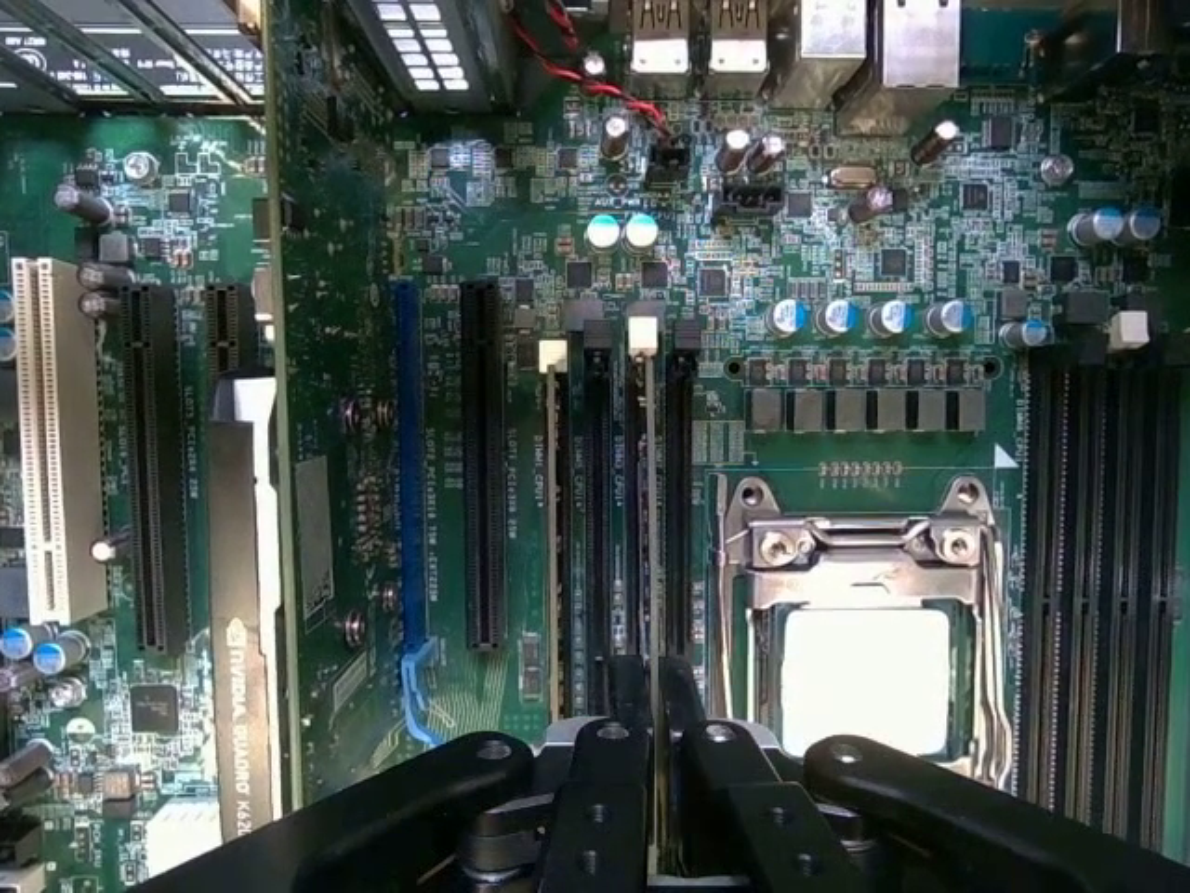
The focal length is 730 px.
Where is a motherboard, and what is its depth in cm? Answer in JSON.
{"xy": [423, 400], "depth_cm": 18.5}
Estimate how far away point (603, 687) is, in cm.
18.6
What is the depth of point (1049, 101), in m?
0.183
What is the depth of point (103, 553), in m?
0.174
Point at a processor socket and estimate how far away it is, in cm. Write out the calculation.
Pixel: (874, 609)
Edge pixels: (750, 633), (1003, 631)
Apparent size = sqrt((1003 - 750)^2 + (633 - 631)^2) = 253 px
Real size: about 6.6 cm
Distance = focal length * real size / apparent size = 730 * 6.6 / 253 = 19.0 cm
